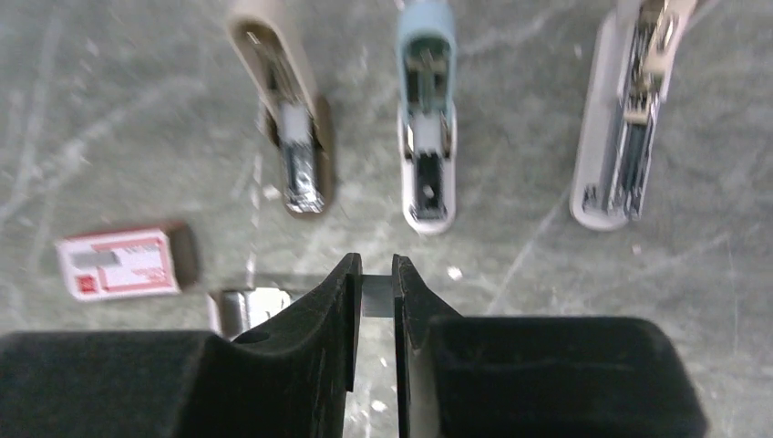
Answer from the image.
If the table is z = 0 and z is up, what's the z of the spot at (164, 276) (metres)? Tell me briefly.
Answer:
The spot at (164, 276) is 0.017 m above the table.
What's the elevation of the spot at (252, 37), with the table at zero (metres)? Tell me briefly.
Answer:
Relative to the table, the height of the spot at (252, 37) is 0.062 m.
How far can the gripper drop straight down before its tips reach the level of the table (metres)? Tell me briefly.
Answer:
The fingertips are 0.073 m off the table.
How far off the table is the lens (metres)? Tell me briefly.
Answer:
The camera is 0.216 m above the table.
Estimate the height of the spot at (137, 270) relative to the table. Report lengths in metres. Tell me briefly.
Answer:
Relative to the table, the height of the spot at (137, 270) is 0.016 m.
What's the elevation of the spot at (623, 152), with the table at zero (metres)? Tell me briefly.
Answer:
Relative to the table, the height of the spot at (623, 152) is 0.027 m.
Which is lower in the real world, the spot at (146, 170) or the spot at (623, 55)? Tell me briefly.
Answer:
Of the spot at (146, 170) and the spot at (623, 55), the spot at (146, 170) is lower.
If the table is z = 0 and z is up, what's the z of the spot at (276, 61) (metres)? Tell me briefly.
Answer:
Measured up from the table, the spot at (276, 61) is at 0.049 m.
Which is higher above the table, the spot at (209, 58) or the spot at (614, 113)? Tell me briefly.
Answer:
The one that's higher is the spot at (614, 113).
